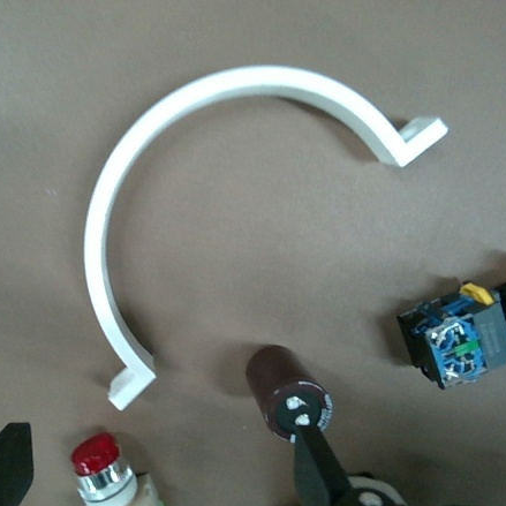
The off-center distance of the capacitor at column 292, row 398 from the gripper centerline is 5 cm right.
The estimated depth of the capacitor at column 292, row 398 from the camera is 20 cm.
